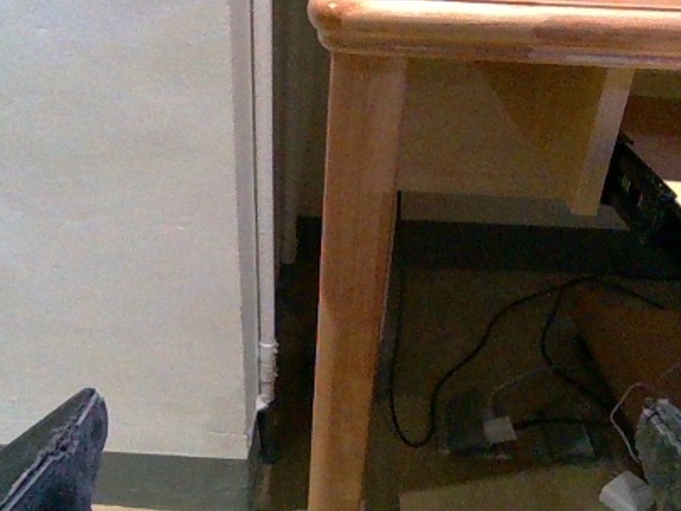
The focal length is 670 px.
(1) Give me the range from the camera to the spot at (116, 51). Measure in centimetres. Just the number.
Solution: 61.2
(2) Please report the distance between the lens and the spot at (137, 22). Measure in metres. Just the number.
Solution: 0.601
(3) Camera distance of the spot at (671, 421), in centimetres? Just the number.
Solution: 9.4
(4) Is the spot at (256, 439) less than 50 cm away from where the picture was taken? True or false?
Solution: False
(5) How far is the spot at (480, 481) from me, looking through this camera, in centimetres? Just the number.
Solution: 100.2
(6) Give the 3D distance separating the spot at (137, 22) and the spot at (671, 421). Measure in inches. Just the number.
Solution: 23.7
